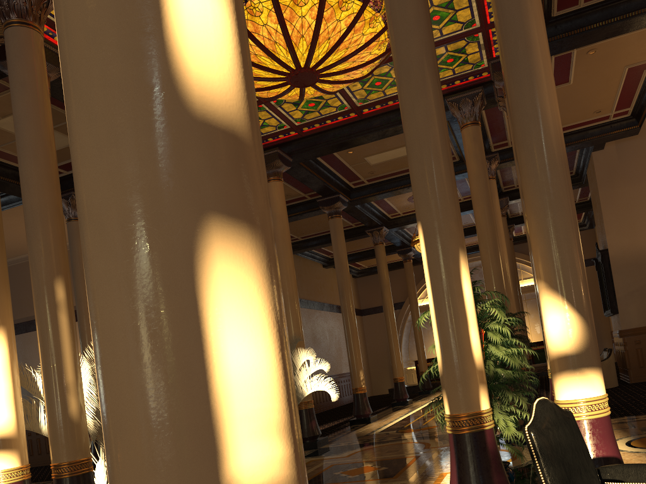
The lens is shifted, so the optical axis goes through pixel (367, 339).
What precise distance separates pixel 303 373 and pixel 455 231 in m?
6.49

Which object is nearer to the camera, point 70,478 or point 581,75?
point 70,478

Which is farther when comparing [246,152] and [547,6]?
[547,6]

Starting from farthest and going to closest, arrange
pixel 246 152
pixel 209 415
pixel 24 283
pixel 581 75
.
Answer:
pixel 24 283 → pixel 581 75 → pixel 246 152 → pixel 209 415

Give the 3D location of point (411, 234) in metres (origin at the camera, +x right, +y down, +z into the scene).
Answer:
(1.68, -4.04, 20.97)

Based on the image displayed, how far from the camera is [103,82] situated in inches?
35.4

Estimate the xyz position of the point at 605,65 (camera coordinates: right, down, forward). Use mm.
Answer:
(4330, -5041, 10066)

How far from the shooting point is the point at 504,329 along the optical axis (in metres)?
5.02

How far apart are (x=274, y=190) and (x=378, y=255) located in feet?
24.6

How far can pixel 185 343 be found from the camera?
875mm

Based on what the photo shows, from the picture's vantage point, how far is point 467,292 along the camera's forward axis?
13.7 feet

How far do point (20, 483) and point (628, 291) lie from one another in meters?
13.1

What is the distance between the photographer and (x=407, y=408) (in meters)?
16.3

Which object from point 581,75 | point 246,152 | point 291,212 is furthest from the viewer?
point 291,212

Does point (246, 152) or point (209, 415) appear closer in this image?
point (209, 415)

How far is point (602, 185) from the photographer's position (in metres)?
13.8

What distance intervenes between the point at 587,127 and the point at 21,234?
1460 cm

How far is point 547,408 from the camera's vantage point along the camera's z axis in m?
2.63

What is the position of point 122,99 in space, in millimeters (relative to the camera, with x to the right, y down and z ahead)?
(-402, -391, 893)

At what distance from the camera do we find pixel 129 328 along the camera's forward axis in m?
0.88

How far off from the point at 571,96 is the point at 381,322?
16.9 metres

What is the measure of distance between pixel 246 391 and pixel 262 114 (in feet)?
32.9

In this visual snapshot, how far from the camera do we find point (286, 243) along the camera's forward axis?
10.8 m
